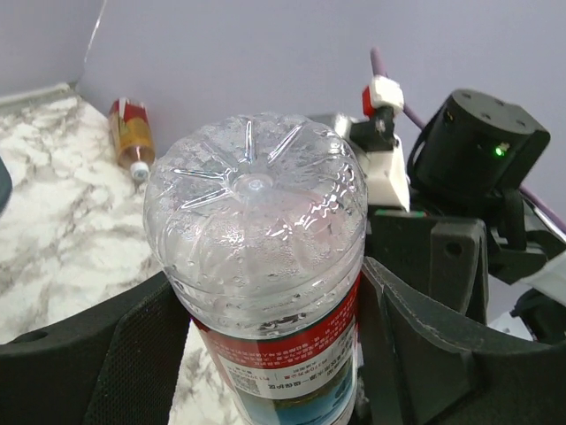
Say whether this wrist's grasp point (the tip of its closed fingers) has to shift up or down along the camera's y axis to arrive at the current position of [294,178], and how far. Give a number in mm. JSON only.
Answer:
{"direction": "up", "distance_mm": 29}

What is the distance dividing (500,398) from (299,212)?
0.183 feet

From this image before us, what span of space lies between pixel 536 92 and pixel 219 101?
554 mm

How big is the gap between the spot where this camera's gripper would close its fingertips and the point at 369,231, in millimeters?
88

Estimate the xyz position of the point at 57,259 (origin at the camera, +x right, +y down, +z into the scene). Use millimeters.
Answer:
(-314, 66, 537)

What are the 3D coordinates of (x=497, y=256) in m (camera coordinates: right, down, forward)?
(0.158, 0.032, 0.276)

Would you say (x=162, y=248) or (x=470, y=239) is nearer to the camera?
(x=162, y=248)

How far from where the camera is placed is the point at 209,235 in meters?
0.092

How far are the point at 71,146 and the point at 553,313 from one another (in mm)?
780

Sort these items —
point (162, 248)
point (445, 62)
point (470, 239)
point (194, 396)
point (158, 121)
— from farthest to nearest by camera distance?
1. point (158, 121)
2. point (445, 62)
3. point (194, 396)
4. point (470, 239)
5. point (162, 248)

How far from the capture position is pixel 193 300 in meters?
0.098

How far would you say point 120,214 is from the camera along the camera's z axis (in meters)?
0.653

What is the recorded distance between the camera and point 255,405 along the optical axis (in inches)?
5.32

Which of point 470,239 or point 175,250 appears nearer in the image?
point 175,250

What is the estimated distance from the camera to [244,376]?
0.394 ft

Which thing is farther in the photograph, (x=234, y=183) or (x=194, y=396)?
(x=194, y=396)

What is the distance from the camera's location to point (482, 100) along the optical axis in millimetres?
252

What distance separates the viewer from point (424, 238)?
0.197 m

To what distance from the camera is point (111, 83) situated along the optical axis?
0.819 metres

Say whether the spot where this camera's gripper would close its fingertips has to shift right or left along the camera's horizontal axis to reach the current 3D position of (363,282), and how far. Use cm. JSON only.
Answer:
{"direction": "right", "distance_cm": 3.0}

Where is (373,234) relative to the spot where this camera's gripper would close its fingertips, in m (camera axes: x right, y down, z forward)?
(0.054, -0.008, 0.064)

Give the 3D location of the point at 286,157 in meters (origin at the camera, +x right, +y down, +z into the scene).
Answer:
(0.001, -0.015, 0.107)

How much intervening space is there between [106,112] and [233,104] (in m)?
0.299

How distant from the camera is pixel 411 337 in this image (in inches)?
3.19

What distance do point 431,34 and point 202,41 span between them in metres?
0.406

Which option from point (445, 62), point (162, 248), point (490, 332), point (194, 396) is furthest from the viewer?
point (445, 62)

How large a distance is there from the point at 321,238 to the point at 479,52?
63.9 centimetres
